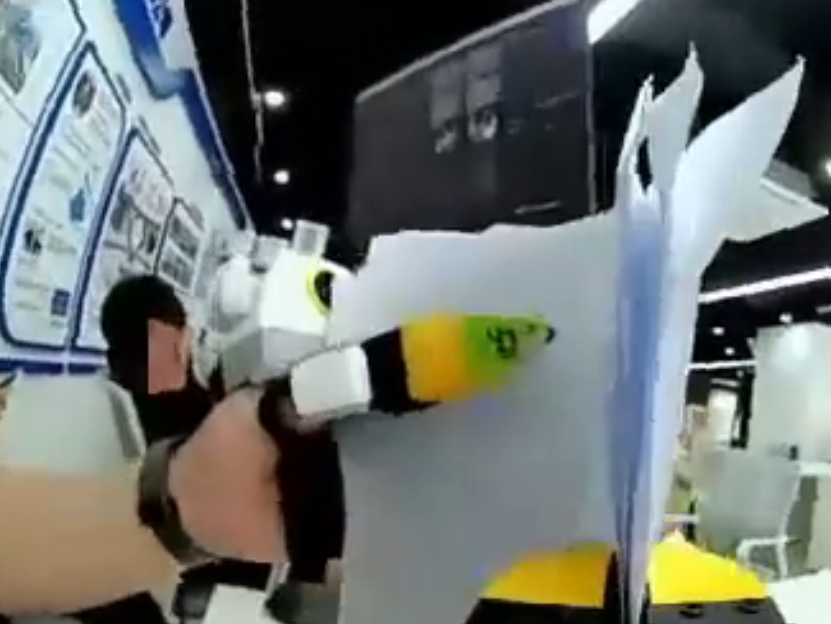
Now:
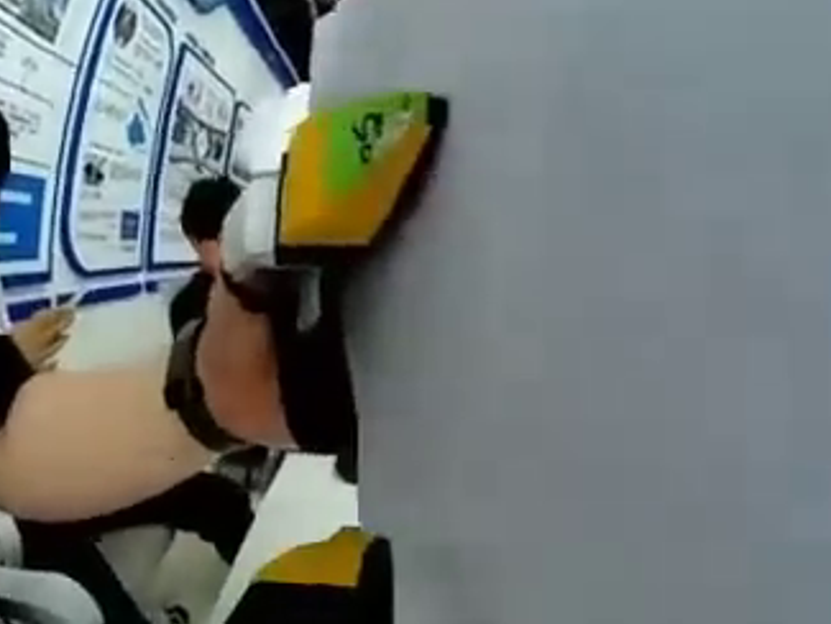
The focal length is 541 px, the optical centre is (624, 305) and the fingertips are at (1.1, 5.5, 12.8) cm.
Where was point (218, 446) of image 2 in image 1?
[188, 562]
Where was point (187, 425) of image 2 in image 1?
[163, 542]
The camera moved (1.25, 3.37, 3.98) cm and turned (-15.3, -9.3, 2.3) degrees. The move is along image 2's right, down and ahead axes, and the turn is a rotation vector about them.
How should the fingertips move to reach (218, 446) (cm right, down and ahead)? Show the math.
Same point in image 1: (188, 562)
Lens distortion: too large to triangulate
Estimated depth ≈ 19.8 cm
Right of the camera ≈ -19.4 cm
Down from the camera ≈ 6.8 cm
From the fingertips = (right, down, depth) − fingertips = (-19.4, 6.8, 19.8) − (1.1, 5.5, 12.8) = (-20.5, 1.3, 7.0) cm
Between the fingers? no
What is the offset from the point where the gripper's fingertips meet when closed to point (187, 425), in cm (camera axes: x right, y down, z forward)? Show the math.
Same point in image 1: (163, 542)
Lens distortion: too large to triangulate
Estimated depth ≈ 18.7 cm
Right of the camera ≈ -20.5 cm
Down from the camera ≈ 5.7 cm
From the fingertips = (right, down, depth) − fingertips = (-20.5, 5.7, 18.7) − (1.1, 5.5, 12.8) = (-21.6, 0.2, 5.9) cm
Between the fingers? no
